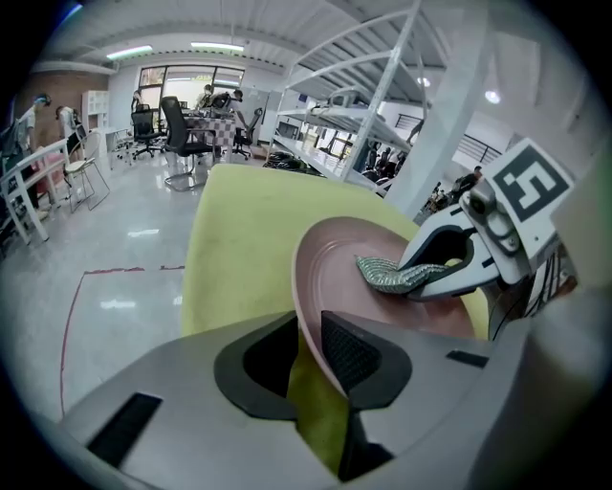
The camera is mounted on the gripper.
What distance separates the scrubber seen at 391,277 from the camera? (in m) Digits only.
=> 0.145
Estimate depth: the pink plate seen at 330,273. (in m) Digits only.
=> 0.162
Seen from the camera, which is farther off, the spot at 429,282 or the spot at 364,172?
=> spot at 364,172
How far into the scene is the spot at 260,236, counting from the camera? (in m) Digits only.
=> 0.175
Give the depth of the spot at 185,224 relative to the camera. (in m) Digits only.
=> 1.005
